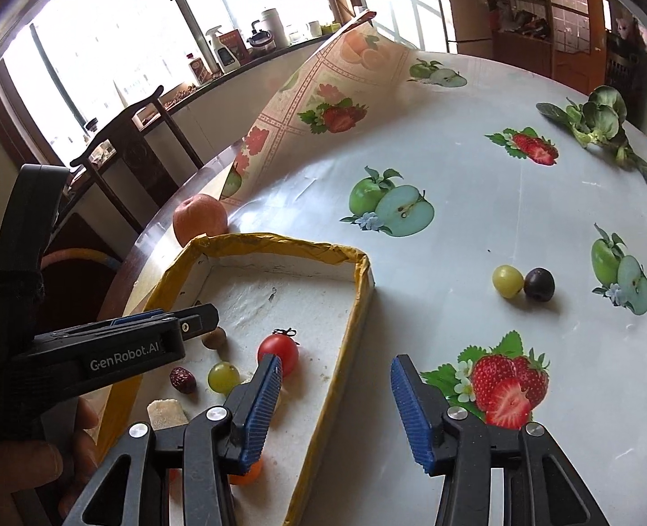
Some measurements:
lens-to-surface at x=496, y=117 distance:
10.5 in
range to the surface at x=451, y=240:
8.9 in
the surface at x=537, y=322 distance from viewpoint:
6.4 in
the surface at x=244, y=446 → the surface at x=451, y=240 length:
8.8 in
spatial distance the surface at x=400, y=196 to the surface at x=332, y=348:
6.4 in
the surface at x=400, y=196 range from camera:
10.5 in
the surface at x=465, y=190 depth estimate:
9.5 in
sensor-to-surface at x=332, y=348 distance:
7.8 in
